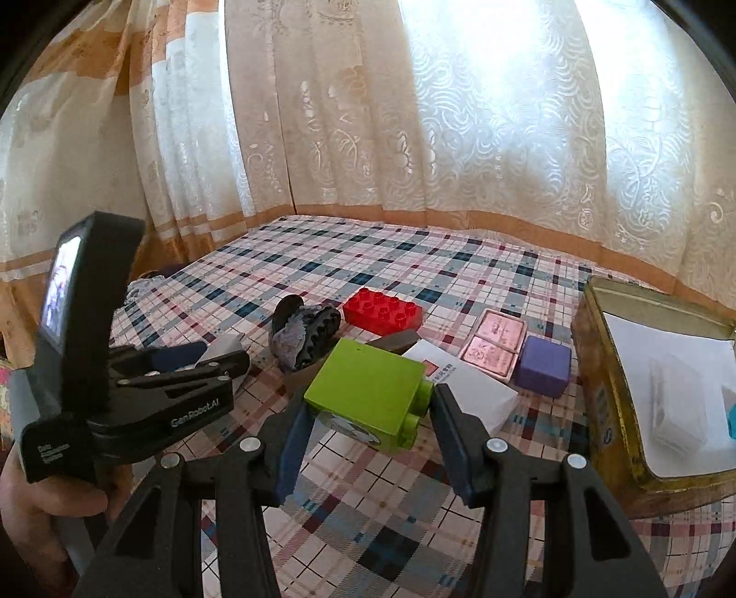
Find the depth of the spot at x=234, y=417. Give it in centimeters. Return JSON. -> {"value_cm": 18.1}
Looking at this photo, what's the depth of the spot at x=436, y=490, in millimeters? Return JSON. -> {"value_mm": 131}
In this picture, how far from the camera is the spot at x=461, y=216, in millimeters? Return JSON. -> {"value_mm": 409}
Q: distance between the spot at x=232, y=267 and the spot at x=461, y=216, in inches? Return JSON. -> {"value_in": 14.6}
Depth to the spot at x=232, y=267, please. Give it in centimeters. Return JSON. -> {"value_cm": 40.5}
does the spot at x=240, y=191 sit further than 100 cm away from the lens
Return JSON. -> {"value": false}
